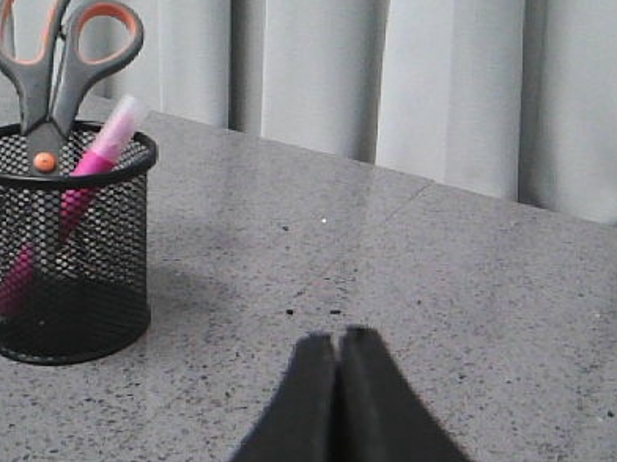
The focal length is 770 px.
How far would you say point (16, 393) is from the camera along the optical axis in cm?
36.0

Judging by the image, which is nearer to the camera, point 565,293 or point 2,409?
point 2,409

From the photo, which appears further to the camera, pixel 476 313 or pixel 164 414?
pixel 476 313

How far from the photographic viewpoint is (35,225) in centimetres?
35.8

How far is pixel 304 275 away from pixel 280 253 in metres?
0.032

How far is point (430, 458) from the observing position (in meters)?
0.079

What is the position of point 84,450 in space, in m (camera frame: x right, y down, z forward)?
(-0.092, 0.090, 0.330)

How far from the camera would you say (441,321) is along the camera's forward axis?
1.468ft

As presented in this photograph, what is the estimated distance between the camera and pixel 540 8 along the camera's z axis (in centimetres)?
61.1

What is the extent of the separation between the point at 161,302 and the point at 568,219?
33.9 cm

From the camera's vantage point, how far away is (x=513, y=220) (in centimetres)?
59.5

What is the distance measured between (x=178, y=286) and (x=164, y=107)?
36.2cm

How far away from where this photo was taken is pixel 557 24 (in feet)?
2.005

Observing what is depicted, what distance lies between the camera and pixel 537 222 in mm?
596

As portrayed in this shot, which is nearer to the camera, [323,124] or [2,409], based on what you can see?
[2,409]

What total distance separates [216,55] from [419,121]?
211 mm

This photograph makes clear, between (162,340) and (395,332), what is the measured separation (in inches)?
4.98

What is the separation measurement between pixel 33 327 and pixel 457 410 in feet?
0.674

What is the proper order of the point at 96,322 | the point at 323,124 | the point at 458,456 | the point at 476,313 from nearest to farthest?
the point at 458,456
the point at 96,322
the point at 476,313
the point at 323,124

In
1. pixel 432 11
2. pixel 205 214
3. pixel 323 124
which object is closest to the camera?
pixel 205 214

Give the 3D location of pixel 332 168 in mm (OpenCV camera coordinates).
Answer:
(21, -54, 661)

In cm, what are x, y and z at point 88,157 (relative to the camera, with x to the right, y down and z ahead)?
(-11.1, -3.7, 39.6)

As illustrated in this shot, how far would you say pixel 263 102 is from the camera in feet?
2.373
